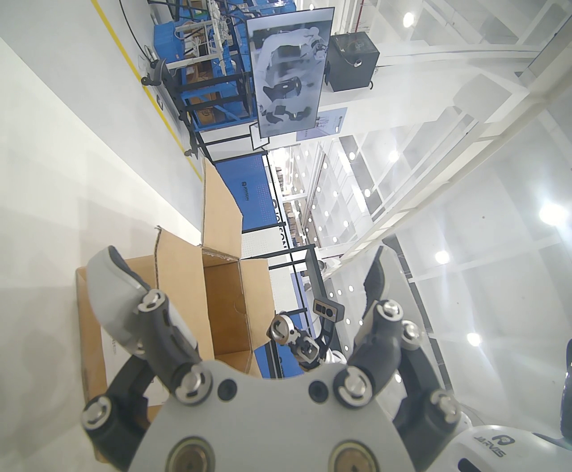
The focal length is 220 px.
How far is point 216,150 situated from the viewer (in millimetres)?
3237

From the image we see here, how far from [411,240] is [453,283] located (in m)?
1.368

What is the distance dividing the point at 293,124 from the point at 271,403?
121.64 inches

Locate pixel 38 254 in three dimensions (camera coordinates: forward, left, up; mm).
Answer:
(213, 254, -16)

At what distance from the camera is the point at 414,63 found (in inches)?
110.72

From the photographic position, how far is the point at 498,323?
3.493m

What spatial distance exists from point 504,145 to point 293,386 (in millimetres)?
5196

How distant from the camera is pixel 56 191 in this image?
0.248 metres

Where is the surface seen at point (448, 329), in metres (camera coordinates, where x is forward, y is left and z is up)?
(4.448, -3.810, -1.952)

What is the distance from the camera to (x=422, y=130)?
4.152 m

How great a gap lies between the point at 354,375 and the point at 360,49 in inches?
133.35

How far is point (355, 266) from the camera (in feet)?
21.754

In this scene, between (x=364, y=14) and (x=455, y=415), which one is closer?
(x=455, y=415)

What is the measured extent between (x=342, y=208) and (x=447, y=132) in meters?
3.136

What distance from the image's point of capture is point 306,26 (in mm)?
1860

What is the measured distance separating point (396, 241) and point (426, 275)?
113.7 cm

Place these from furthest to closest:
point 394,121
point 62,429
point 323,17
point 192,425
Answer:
point 394,121 → point 323,17 → point 62,429 → point 192,425

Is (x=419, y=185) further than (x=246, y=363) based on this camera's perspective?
Yes

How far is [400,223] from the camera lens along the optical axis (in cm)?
536.1

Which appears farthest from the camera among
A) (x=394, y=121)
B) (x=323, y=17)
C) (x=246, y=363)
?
(x=394, y=121)

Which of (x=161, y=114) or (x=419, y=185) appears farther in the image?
(x=419, y=185)

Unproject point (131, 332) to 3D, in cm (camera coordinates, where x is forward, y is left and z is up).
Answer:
(8.4, 5.7, -3.7)

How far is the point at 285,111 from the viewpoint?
254.1 centimetres
